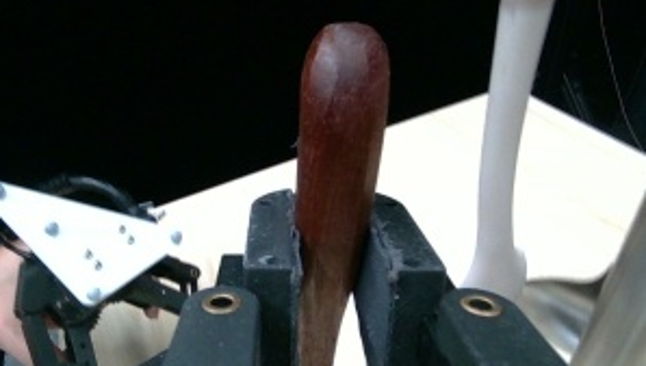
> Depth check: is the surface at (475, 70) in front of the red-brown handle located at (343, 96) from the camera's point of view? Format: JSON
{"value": false}
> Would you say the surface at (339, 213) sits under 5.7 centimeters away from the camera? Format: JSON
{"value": false}
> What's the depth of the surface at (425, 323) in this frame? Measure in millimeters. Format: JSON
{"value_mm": 76}
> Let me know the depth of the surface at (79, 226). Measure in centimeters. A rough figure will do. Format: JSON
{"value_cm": 22}
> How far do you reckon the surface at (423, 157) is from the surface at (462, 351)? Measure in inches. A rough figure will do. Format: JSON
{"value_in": 19}
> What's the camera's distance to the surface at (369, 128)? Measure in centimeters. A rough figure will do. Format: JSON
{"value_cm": 8}
